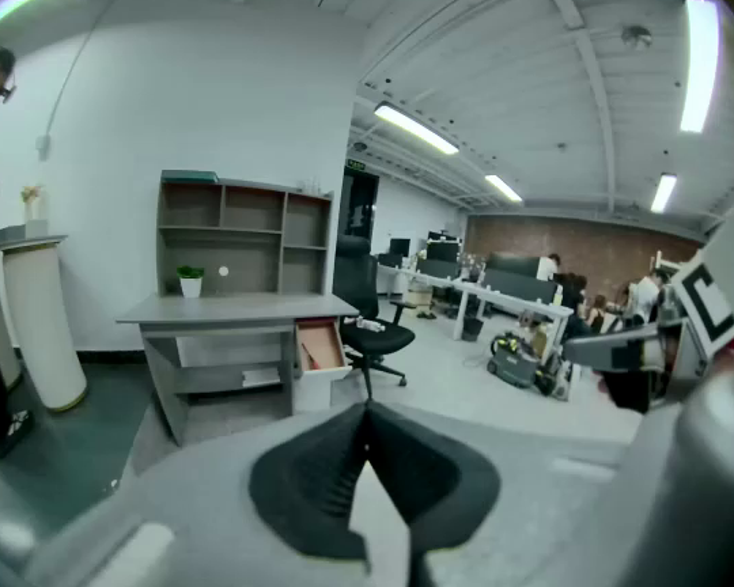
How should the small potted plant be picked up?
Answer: Gently, by its pot.
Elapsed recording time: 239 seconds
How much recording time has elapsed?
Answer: The elapsed recording time is 239 seconds.
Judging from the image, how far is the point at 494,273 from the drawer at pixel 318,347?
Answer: It comes to 2.25 m.
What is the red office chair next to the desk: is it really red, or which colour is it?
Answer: Black
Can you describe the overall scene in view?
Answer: This is a bright office with white walls, ceiling lights and rows of workstations where people are gathered in the background. A grey desk with shelves stands against the wall beside a black office chair. A dark gripper points into the scene from the bottom of the view.
